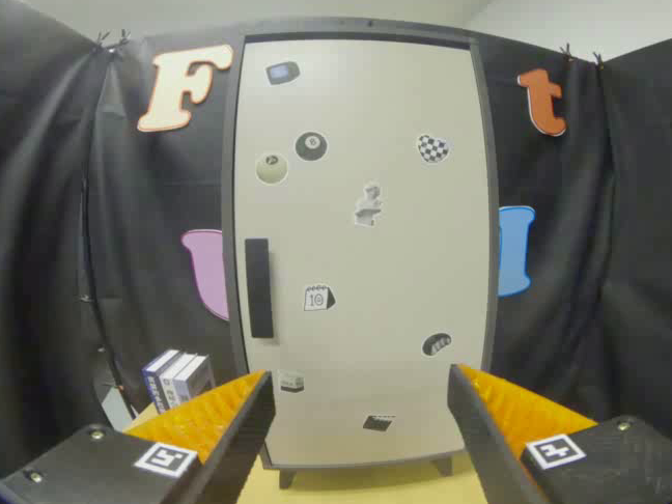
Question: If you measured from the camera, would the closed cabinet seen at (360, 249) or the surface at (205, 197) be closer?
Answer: closed cabinet seen at (360, 249)

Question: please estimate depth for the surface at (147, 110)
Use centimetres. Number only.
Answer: 85.5

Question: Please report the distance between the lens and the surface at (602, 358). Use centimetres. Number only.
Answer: 96.8

